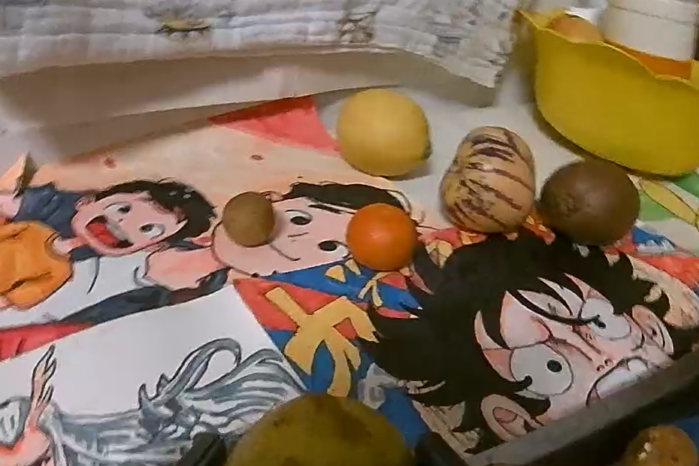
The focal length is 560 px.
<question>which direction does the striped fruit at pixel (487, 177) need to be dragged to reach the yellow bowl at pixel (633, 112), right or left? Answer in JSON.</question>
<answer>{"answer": "right"}</answer>
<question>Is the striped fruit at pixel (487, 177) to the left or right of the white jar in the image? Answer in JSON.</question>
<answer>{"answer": "left"}</answer>
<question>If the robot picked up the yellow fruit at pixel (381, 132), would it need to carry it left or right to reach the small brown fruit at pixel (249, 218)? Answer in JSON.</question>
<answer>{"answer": "left"}</answer>
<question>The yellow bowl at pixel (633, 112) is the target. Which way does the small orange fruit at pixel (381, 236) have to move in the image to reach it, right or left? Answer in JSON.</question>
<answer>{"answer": "right"}</answer>
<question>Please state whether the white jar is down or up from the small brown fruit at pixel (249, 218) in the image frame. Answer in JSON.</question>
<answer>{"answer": "up"}</answer>
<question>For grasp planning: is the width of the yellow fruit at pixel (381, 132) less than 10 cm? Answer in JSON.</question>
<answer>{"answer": true}</answer>
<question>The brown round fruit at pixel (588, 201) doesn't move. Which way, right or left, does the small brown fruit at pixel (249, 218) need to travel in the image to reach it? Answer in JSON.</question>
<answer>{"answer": "right"}</answer>
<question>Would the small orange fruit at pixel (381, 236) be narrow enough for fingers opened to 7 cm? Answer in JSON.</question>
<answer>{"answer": true}</answer>
